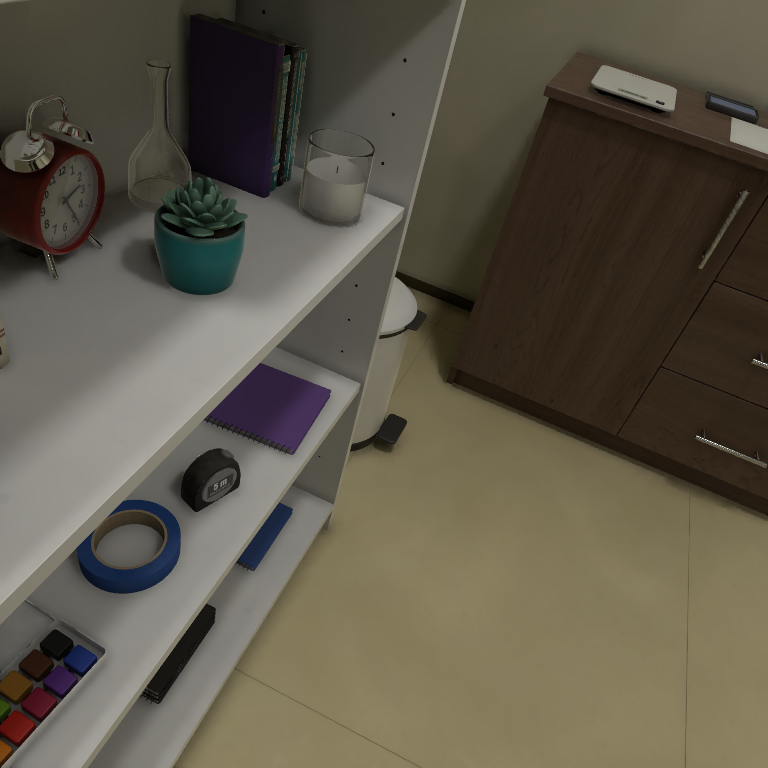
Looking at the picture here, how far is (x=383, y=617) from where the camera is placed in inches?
47.95

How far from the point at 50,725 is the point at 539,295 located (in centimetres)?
125.8

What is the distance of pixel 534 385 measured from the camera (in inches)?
65.61

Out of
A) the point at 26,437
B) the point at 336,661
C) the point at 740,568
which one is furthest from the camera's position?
the point at 740,568

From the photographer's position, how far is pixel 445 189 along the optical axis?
1.908m

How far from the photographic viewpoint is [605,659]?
1.250 metres

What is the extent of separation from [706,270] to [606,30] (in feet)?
2.138

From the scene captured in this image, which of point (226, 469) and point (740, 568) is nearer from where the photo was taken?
point (226, 469)

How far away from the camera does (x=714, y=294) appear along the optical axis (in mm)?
1373

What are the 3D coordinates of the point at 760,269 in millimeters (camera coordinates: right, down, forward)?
(765, -233, 1312)

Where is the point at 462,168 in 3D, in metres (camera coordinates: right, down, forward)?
(0.225, -0.619, 1.854)

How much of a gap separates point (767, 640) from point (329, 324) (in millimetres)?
1149

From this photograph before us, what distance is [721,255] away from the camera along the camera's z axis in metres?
1.325

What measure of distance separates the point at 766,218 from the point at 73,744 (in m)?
1.390

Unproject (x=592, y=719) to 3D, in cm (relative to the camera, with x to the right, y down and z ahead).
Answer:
(37.3, 60.0, 115.4)

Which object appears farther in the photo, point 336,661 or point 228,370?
point 336,661

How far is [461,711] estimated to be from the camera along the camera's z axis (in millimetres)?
1116

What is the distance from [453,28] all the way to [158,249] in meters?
0.421

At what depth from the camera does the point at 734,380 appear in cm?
146.0

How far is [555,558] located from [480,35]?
4.262ft

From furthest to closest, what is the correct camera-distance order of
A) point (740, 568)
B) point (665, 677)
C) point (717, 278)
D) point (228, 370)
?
point (740, 568)
point (717, 278)
point (665, 677)
point (228, 370)

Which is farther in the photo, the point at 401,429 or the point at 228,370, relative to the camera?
the point at 401,429

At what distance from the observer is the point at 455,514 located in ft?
4.736
